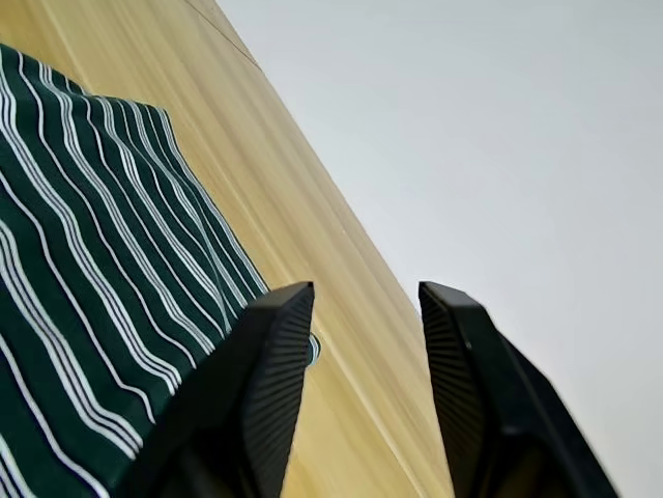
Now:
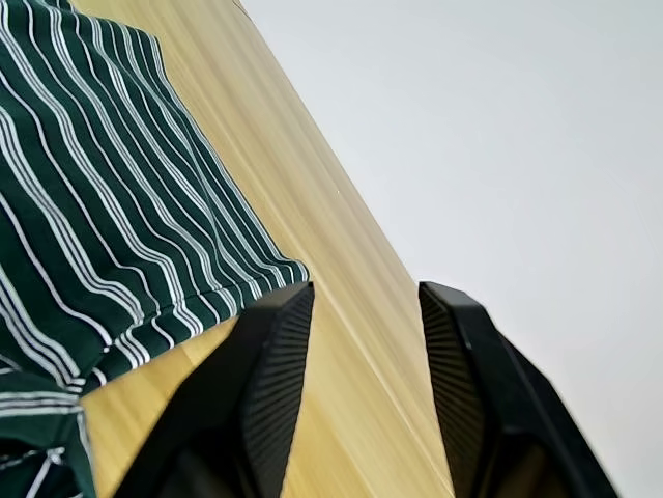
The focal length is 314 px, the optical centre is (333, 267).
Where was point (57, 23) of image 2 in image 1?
[68, 111]
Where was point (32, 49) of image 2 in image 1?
[40, 145]
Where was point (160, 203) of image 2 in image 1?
[168, 297]
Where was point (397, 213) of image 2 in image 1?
[403, 261]
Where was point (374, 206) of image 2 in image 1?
[380, 255]
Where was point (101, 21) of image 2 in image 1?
[111, 101]
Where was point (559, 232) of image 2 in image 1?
[570, 281]
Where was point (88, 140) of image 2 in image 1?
[95, 240]
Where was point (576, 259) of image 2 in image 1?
[589, 309]
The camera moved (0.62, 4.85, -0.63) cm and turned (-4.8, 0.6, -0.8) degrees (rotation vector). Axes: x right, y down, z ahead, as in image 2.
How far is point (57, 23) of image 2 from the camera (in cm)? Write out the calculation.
Same point in image 1: (68, 111)
Lens distortion: too large to triangulate
Estimated depth ≈ 23.3 cm
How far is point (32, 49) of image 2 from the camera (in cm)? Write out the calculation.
Same point in image 1: (40, 145)
Lens distortion: too large to triangulate
Estimated depth ≈ 20.6 cm
